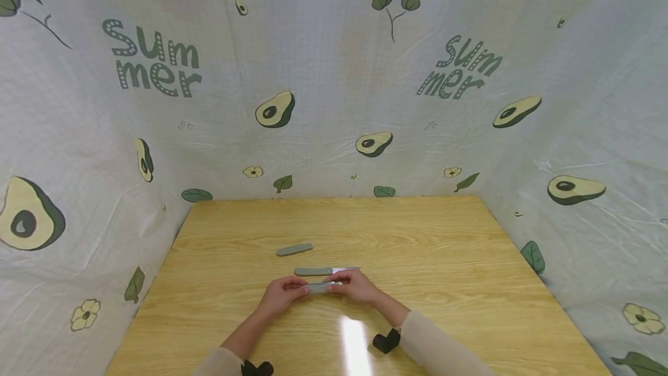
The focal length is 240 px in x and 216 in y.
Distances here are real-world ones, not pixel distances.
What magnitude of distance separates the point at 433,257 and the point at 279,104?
606 millimetres

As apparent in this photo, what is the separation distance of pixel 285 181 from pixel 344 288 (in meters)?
0.398

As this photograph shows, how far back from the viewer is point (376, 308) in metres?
0.488

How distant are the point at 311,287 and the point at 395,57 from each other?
0.568 meters

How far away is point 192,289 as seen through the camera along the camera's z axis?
1.915ft

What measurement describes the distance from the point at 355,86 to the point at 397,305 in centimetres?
51.4

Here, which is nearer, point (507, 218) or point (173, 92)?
point (173, 92)

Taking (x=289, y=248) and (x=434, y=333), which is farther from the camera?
(x=289, y=248)

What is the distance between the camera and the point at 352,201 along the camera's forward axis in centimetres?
83.4

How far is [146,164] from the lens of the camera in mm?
571

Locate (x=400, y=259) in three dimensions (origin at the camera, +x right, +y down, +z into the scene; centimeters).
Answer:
(18.8, 22.2, 67.0)

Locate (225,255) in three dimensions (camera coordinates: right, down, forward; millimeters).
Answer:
(-293, 204, 651)

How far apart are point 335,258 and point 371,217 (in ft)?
0.649

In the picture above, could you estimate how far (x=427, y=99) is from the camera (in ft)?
1.798

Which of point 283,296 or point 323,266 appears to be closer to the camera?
point 283,296

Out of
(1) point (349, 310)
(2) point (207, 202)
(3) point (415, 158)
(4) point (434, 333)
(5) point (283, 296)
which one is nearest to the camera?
(4) point (434, 333)

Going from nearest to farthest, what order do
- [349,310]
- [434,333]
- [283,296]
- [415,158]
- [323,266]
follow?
[434,333], [283,296], [349,310], [323,266], [415,158]

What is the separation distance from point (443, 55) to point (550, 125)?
348 millimetres

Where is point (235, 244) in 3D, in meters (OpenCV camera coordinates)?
(-0.276, 0.178, 0.678)

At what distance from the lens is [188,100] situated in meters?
0.517

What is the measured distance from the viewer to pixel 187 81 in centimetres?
48.5

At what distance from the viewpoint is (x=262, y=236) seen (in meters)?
0.712

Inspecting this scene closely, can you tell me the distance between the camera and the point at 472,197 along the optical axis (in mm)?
882
